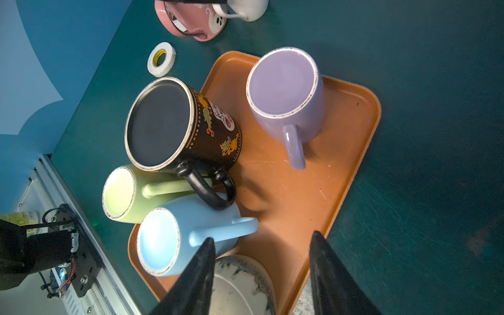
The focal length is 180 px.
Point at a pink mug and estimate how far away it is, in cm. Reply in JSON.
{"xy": [189, 20], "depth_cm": 29.5}
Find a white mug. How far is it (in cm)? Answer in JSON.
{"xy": [249, 10], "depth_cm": 29.9}
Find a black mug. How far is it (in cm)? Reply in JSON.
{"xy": [182, 138], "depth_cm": 18.1}
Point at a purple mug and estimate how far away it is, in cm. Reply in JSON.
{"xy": [284, 81], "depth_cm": 17.6}
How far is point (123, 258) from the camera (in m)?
0.33
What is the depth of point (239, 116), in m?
0.29
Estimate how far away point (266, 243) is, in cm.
23.7
